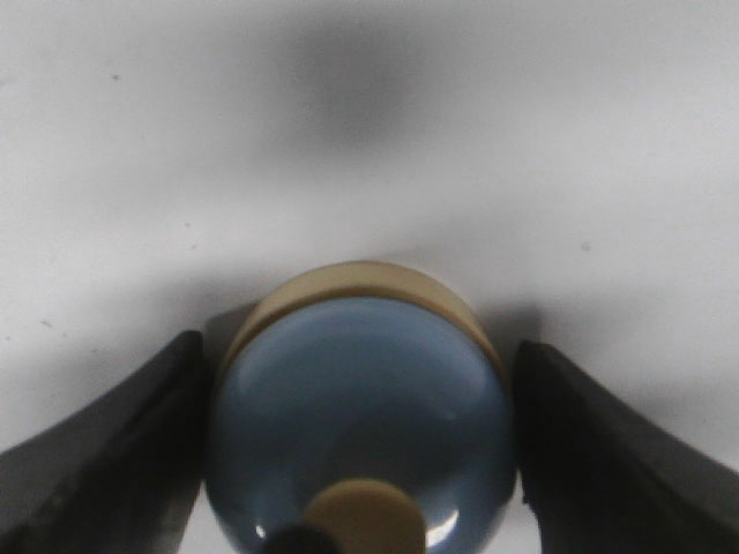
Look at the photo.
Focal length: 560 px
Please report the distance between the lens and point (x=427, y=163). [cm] 11.5 centimeters
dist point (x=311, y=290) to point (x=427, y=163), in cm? 3.5 centimeters
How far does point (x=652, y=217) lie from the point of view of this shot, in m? 0.118 meters
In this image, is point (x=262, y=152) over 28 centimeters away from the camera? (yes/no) no
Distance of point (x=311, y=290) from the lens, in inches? 4.2 inches
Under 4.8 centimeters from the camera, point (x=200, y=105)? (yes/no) no
